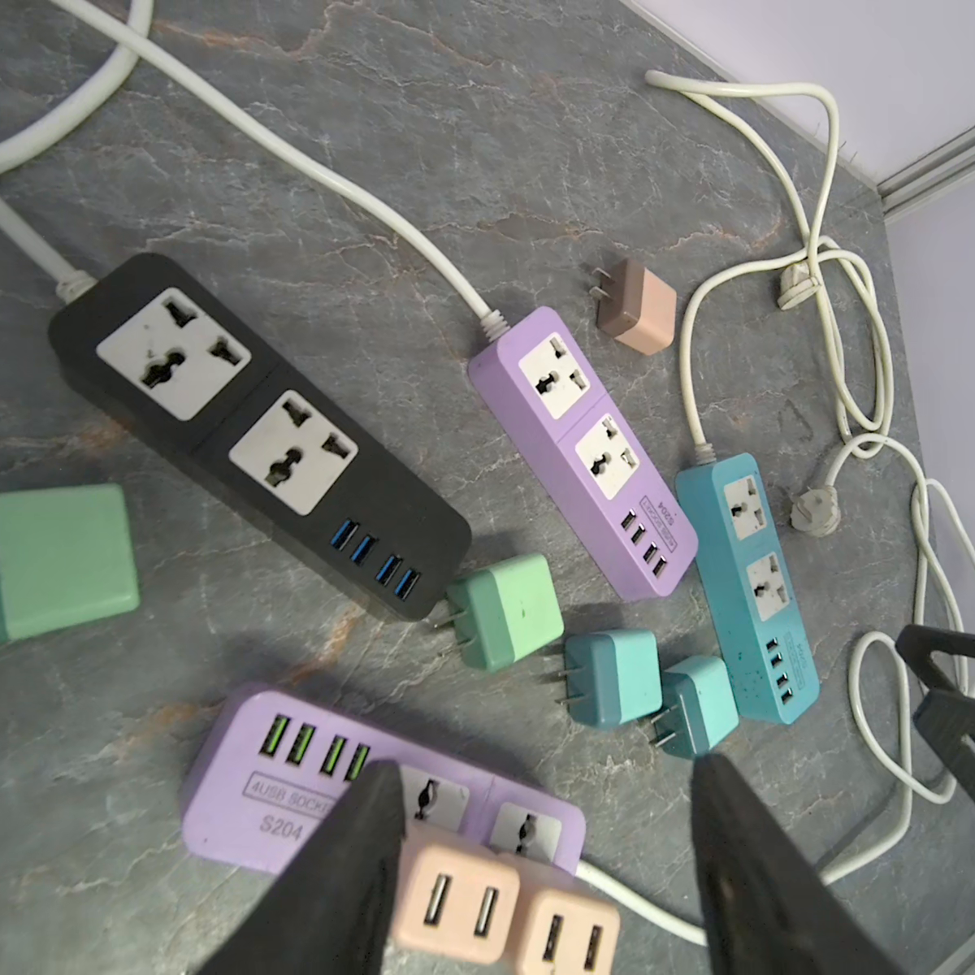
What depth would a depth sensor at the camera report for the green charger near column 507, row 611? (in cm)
Its depth is about 25.1 cm.
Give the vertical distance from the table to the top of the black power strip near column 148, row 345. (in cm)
Its top is 3.1 cm up.
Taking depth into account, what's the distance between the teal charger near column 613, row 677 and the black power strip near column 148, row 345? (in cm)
Around 23.7 cm.
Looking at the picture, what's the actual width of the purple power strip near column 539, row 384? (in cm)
I'd estimate 5.7 cm.
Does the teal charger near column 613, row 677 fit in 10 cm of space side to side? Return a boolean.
true
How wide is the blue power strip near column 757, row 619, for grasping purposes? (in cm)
The blue power strip near column 757, row 619: about 5.5 cm.
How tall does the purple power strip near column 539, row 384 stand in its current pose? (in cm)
It stands 3.2 cm high.
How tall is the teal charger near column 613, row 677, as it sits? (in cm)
Its top is 2.8 cm up.
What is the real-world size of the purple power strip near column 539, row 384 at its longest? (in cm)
I'd guess 15.8 cm.
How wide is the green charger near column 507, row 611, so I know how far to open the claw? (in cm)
It measures about 5.1 cm.
